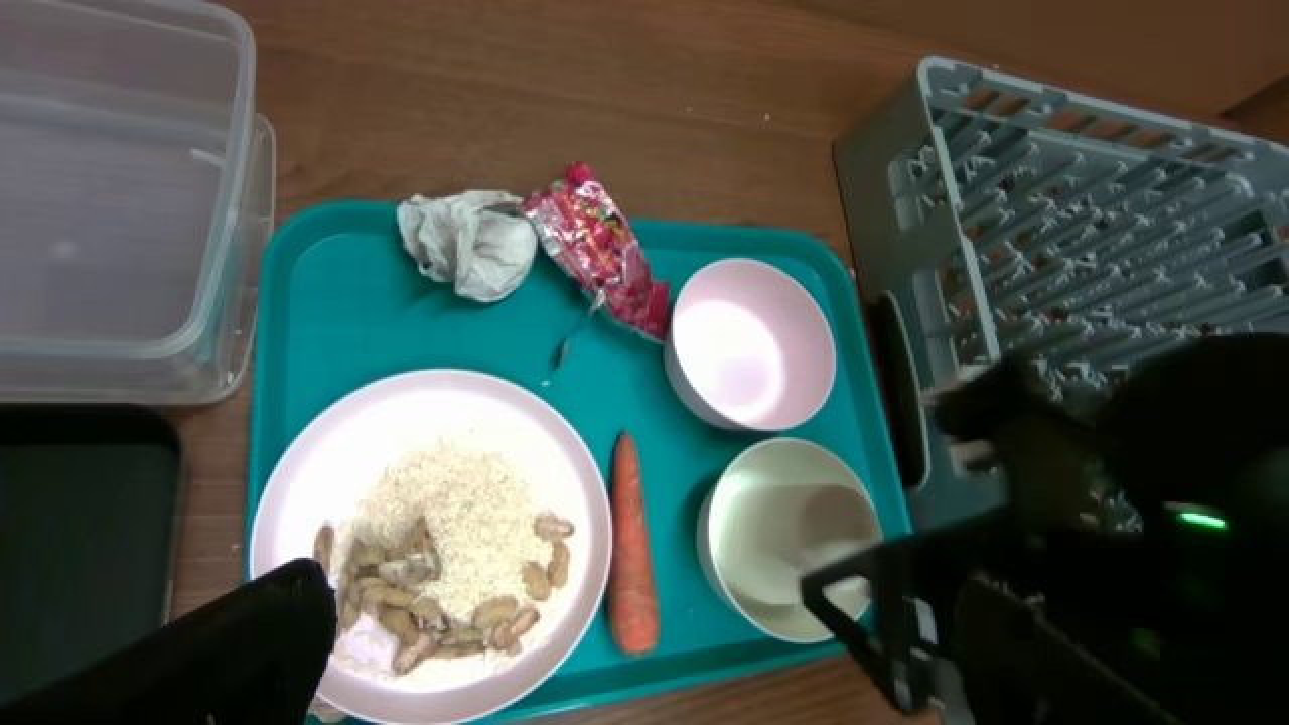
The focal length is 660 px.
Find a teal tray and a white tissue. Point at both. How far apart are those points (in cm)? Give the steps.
Teal tray: pixel (359, 323), depth: about 39.3 cm
White tissue: pixel (468, 242), depth: about 37.3 cm
Gap in the image plane: about 8.4 cm
Depth gap = 39.3 - 37.3 = 2.0 cm
Total distance = sqrt(gap in the image plane^2 + depth gap^2) = sqrt(8.4^2 + 2.0^2) = 8.6 cm
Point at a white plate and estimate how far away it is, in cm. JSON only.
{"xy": [454, 403], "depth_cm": 38.4}
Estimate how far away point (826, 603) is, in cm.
30.2
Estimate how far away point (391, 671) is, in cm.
33.6
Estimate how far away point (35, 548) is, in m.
0.308
